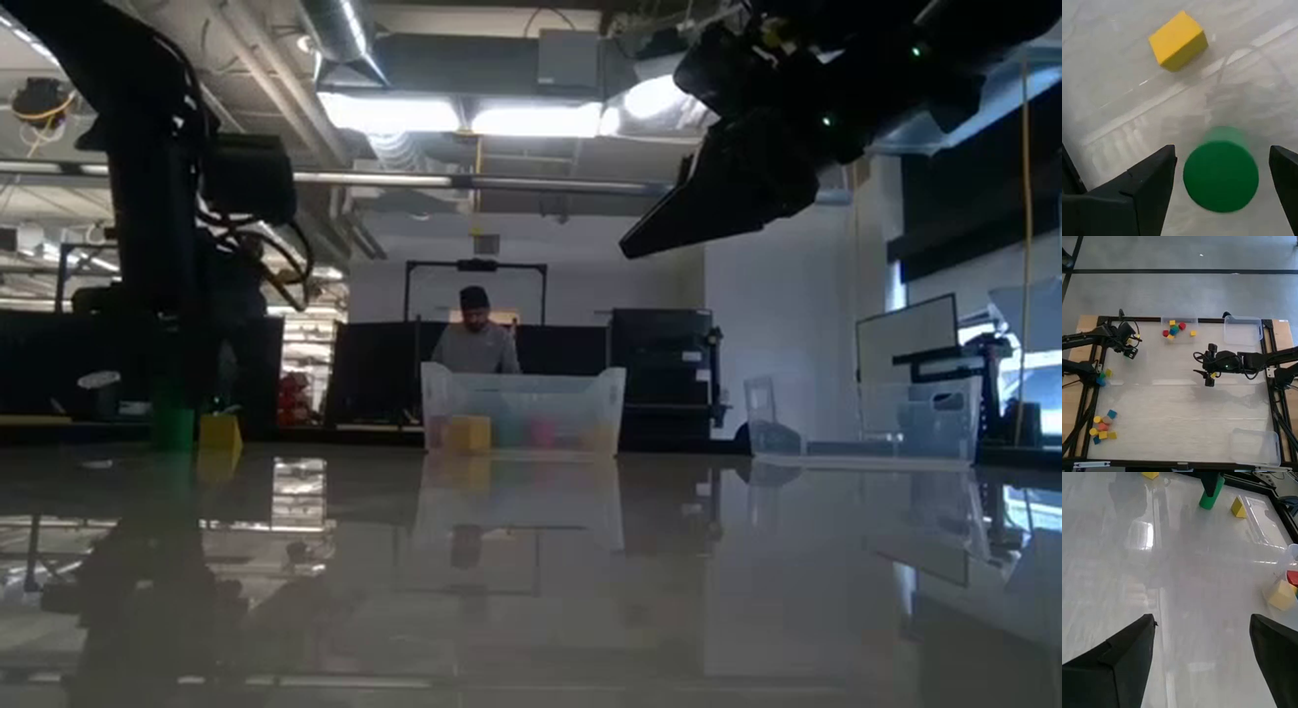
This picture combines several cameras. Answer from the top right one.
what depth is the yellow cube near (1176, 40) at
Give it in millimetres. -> 120 mm.
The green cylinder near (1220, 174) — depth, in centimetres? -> 8.1 cm.
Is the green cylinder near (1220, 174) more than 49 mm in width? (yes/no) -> No.
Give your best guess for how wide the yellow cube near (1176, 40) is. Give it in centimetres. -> 3.1 cm.
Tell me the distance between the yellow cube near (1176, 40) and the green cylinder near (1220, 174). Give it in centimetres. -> 7.9 cm.
